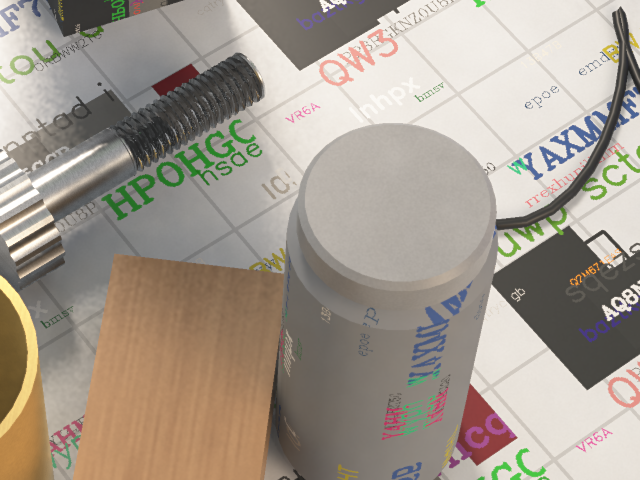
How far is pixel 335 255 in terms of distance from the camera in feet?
2.10

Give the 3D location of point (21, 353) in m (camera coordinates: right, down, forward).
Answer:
(-0.092, 0.035, 0.695)

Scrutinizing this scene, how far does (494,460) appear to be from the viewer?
0.77 metres

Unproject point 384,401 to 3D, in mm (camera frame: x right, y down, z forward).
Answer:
(20, 49, 690)

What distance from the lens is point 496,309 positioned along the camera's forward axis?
800 mm

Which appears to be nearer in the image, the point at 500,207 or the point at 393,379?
the point at 393,379

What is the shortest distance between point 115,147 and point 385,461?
15.3 centimetres

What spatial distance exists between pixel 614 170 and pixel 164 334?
0.630 ft

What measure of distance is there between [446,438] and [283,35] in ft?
0.64

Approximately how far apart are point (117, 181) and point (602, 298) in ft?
0.58

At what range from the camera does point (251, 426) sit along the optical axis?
728mm

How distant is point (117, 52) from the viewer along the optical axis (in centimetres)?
85.1

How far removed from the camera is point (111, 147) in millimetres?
789

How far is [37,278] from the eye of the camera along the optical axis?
2.551 ft

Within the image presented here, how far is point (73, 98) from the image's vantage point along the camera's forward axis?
0.84 metres

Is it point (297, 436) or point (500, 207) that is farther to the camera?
point (500, 207)

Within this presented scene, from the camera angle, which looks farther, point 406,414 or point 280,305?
point 280,305
